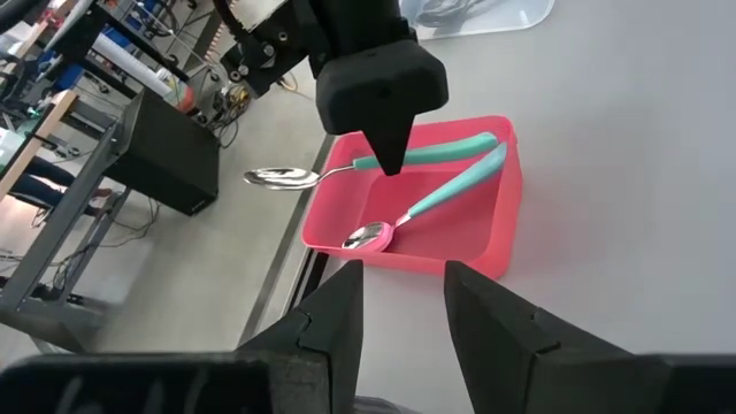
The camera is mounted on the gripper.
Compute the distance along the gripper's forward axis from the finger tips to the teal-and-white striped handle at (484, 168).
Roughly 21 centimetres.
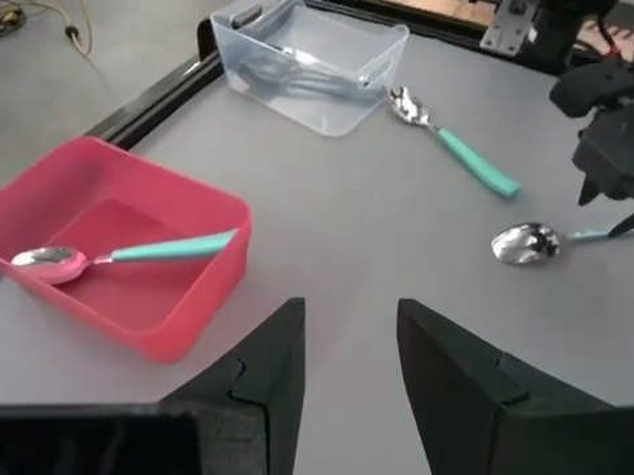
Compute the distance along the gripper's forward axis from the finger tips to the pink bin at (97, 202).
Roughly 29 centimetres.
